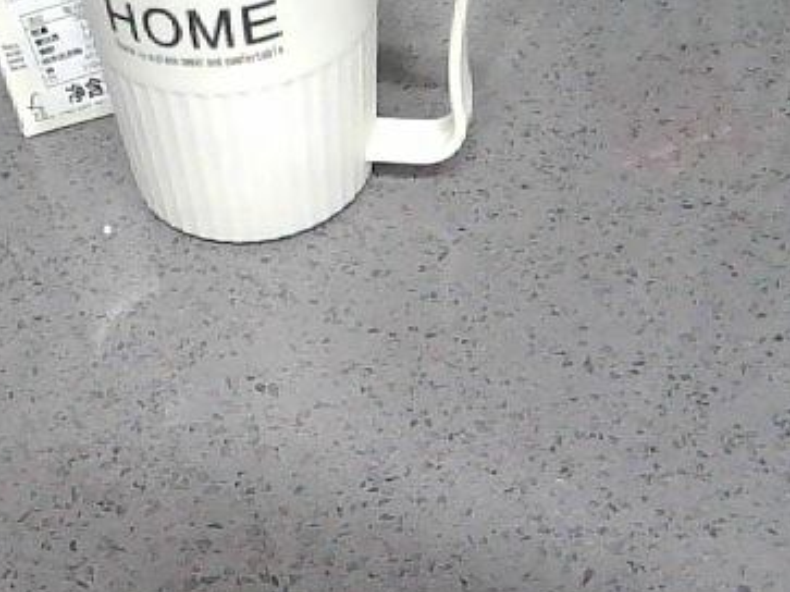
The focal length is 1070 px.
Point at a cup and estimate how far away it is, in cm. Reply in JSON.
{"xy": [231, 33], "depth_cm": 26.2}
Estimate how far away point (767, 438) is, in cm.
25.9
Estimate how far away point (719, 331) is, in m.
0.281
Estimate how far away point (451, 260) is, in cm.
30.8
